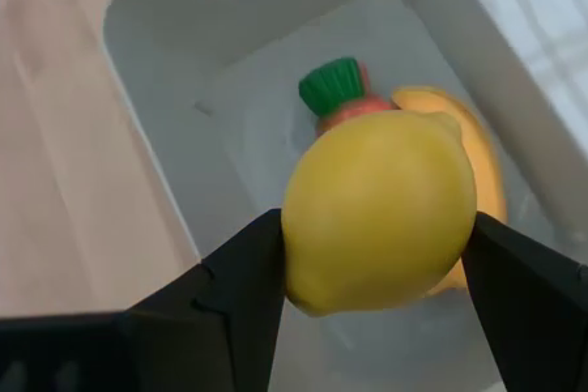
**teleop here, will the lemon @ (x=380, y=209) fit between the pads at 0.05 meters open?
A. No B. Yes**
B

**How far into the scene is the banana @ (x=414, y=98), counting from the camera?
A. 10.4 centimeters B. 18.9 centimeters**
B

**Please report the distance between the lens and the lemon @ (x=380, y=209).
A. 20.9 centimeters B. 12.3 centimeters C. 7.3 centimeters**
C

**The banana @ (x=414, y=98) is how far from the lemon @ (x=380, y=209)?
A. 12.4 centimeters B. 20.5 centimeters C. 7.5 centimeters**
A

